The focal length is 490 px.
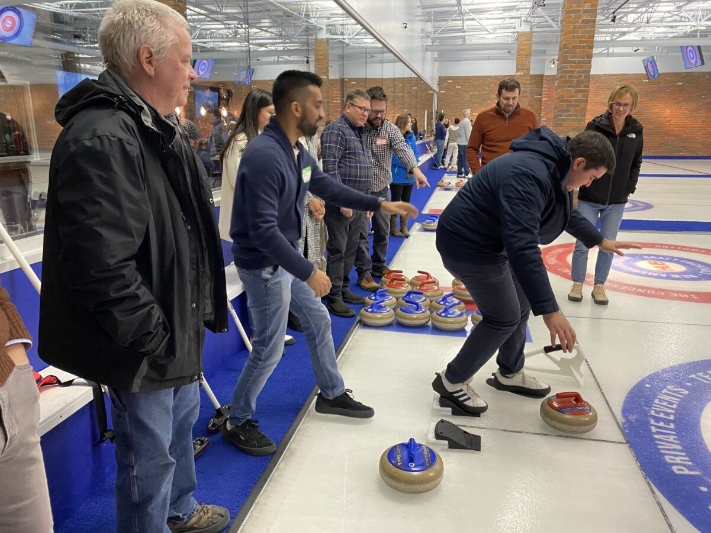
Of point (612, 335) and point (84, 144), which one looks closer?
point (84, 144)

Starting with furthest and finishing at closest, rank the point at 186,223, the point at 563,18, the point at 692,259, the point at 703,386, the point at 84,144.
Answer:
the point at 563,18, the point at 692,259, the point at 703,386, the point at 186,223, the point at 84,144

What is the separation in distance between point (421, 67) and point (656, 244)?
13281 millimetres

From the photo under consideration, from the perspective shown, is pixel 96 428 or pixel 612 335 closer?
pixel 96 428

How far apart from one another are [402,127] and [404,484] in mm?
7189

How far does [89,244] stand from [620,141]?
14.2 ft

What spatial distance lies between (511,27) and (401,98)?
8.88 metres

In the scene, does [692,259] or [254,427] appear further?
[692,259]

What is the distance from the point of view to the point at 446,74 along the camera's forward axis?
84.2 feet

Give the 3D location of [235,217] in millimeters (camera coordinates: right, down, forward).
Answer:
(-506, -204, 2061)

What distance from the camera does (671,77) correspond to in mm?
22016

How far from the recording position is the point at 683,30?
58.0 feet

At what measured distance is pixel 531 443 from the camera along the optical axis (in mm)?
2434

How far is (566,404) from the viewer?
8.31 ft

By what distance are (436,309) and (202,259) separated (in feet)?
9.24

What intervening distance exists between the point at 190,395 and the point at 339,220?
8.18 ft

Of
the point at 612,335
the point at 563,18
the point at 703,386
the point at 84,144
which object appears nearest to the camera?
the point at 84,144

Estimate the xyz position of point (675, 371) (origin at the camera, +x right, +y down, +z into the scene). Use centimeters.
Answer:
(207, 68, 316)

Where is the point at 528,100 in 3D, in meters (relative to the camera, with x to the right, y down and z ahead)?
(8.03, -7.72, 22.72)

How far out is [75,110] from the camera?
3.78 ft

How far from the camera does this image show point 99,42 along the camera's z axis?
1222 mm

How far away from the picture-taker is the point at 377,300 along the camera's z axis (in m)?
3.98

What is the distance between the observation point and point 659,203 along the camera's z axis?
950cm
